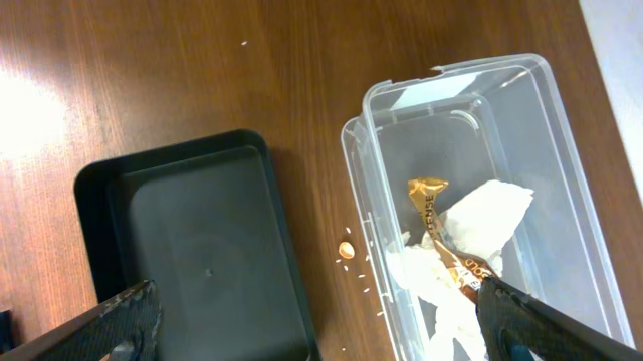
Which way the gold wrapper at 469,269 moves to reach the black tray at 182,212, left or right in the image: left.
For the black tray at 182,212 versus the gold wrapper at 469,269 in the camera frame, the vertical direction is up.
